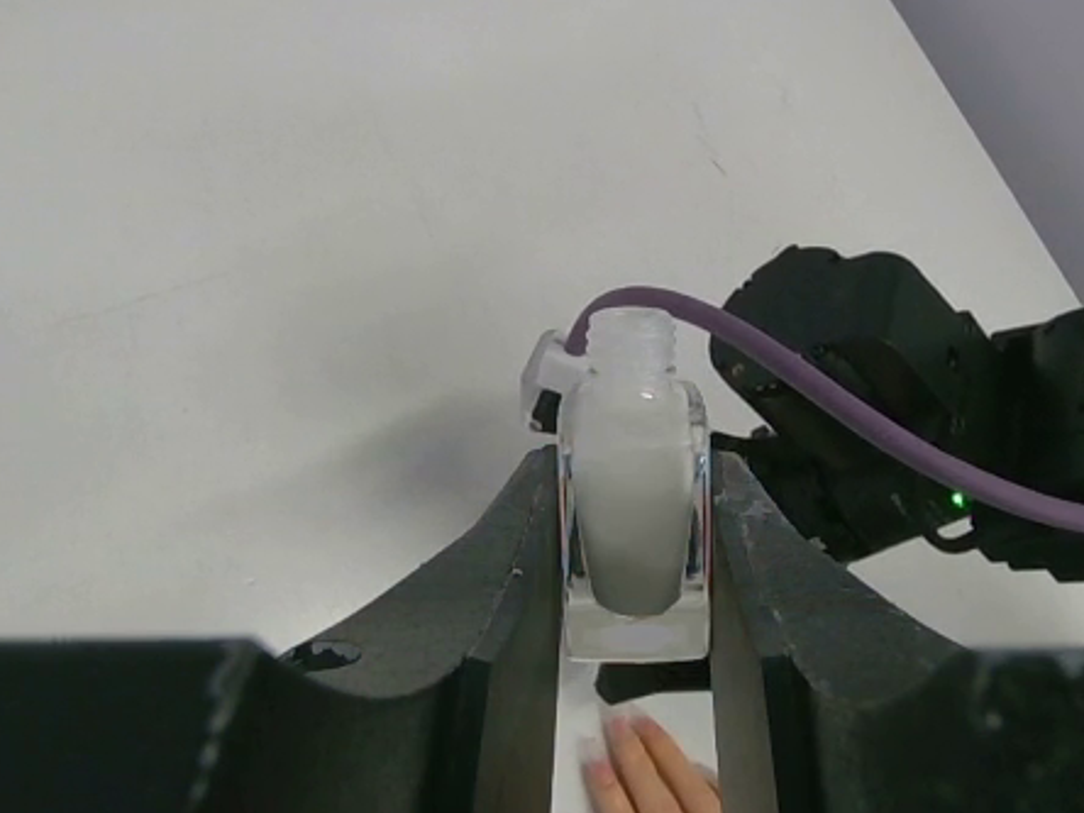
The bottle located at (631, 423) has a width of 1.9 centimeters.
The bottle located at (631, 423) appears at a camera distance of 12.3 centimeters.
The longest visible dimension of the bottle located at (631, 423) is 4.9 centimeters.
